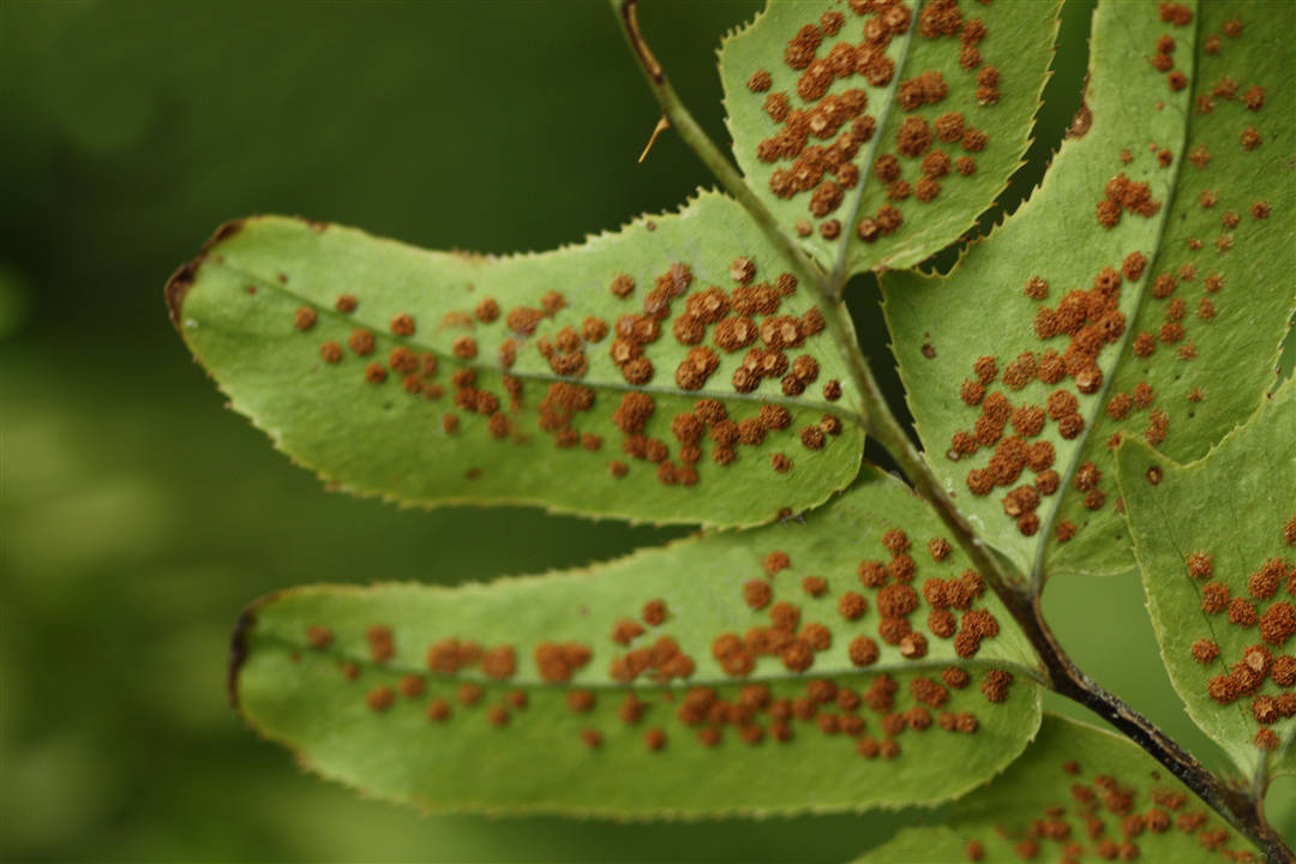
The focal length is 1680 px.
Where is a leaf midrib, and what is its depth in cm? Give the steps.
Location: (643, 685)
Endpoints: (255, 647), (1045, 685)
Size in pixels = sqrt((1045 - 255)^2 + (685 - 647)^2) = 791 px
Real size: about 4.7 cm
Depth = focal length * real size / size in pixels = 1680 * 4.7 / 791 = 10.0 cm
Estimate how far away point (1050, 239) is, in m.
0.104
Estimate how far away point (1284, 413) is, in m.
0.100
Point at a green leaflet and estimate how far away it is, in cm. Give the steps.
Location: (693, 624)
Endpoints: (239, 696), (1030, 664)
Size in pixels = sqrt((1030 - 239)^2 + (696 - 664)^2) = 792 px
Real size: about 4.9 cm
Depth = focal length * real size / size in pixels = 1680 * 4.9 / 792 = 10.4 cm
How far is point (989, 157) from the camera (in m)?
0.104
